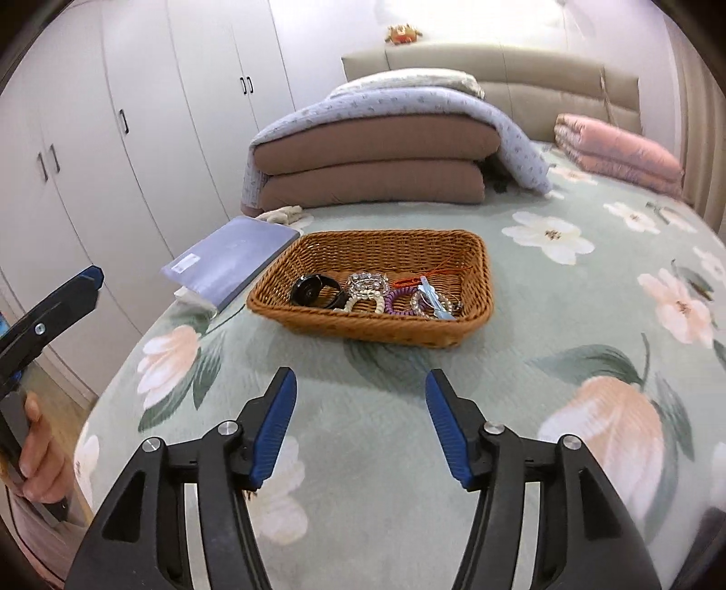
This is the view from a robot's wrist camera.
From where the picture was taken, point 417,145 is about 54.9 cm away.
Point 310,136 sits 59.1 cm from the camera.
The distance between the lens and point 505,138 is 48.8 cm.
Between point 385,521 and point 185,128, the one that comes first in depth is point 385,521.
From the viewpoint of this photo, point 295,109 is 168.7 cm away.
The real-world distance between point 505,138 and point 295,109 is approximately 181.3 cm.
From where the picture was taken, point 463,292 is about 34.0 cm away.
